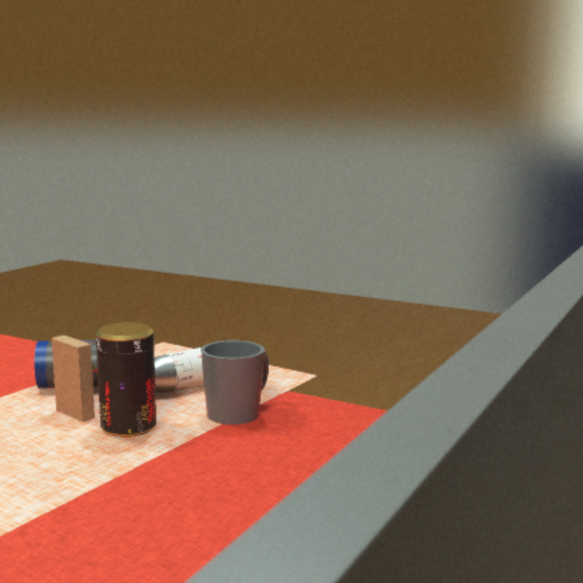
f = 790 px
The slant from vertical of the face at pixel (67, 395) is 0°.
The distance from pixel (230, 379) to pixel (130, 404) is 5 inches.
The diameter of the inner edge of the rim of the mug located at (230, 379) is 3 inches.
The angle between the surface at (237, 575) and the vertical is 90°.
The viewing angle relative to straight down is 77°.
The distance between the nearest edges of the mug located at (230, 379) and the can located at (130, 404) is 2 inches.
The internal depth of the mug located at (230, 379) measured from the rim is 3 inches.
